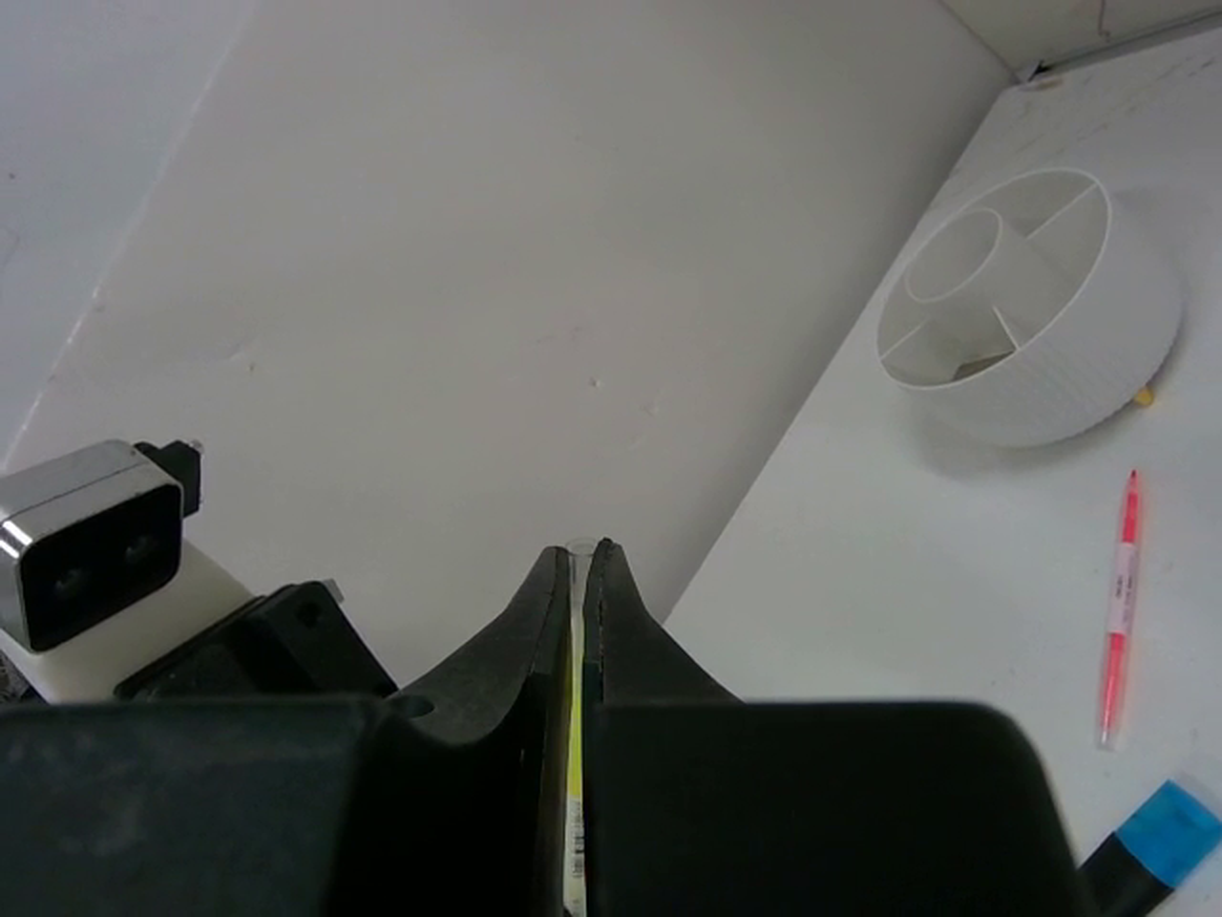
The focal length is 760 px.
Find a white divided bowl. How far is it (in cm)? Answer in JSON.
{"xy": [1028, 319], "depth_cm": 40.7}
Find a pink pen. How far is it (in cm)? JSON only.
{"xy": [1121, 602], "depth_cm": 36.5}
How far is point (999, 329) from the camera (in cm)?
41.7
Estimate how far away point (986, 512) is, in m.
0.47
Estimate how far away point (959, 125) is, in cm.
71.5
